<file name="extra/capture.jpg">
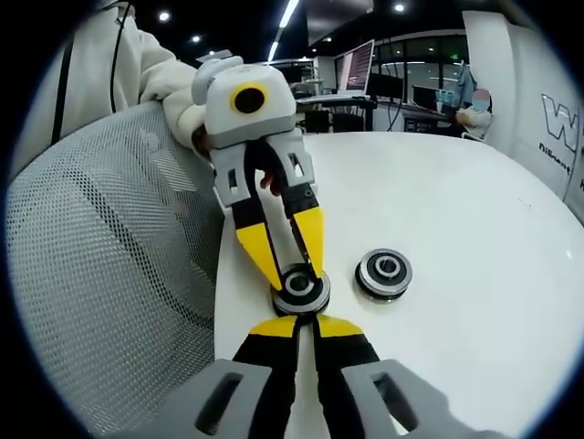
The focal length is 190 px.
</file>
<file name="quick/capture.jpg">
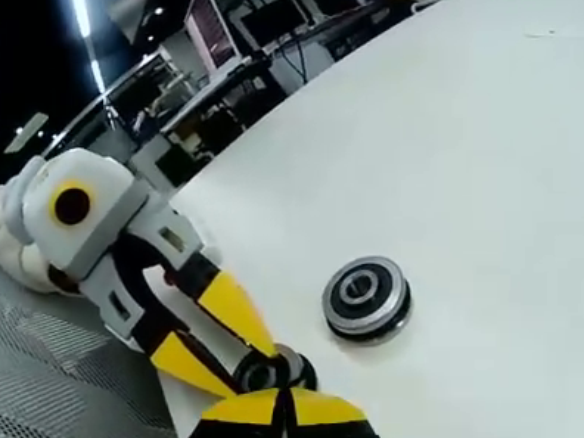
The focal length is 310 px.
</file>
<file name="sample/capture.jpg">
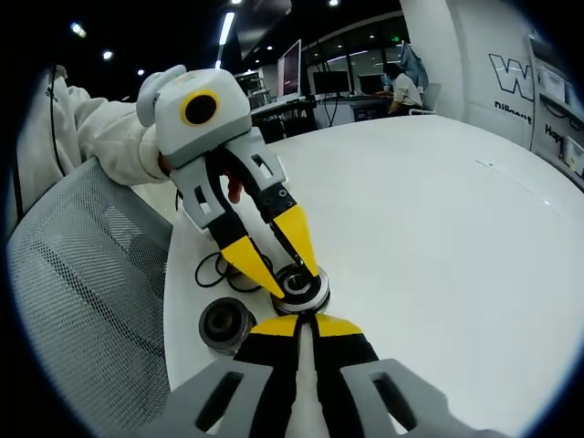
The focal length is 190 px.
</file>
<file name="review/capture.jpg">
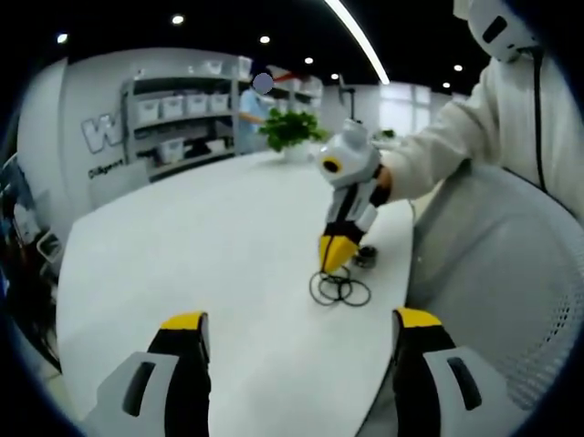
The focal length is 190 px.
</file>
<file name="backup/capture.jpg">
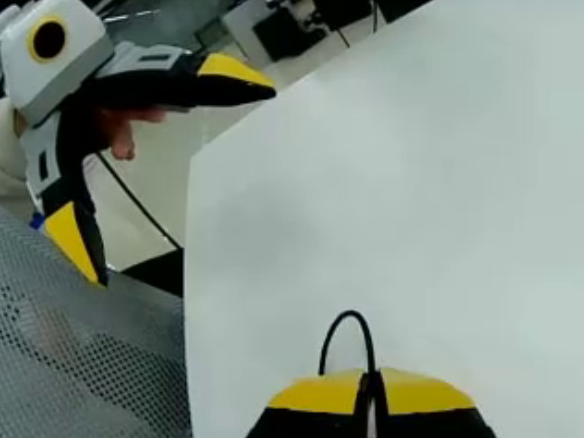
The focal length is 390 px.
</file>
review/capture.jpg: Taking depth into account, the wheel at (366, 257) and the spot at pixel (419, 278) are 12 cm apart.
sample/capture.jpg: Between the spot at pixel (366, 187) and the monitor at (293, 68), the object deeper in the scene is the monitor at (293, 68).
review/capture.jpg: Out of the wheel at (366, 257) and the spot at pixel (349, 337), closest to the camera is the spot at pixel (349, 337).
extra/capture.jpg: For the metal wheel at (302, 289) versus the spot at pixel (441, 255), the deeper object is the spot at pixel (441, 255).
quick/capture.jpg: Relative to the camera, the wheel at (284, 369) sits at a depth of 13 cm.
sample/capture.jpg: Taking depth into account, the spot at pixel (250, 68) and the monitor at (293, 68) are 481 cm apart.
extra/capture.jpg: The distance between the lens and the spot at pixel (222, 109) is 11 cm.
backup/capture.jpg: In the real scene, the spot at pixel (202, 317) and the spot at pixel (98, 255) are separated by 9 cm, point to point.
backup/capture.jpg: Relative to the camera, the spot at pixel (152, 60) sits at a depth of 22 cm.
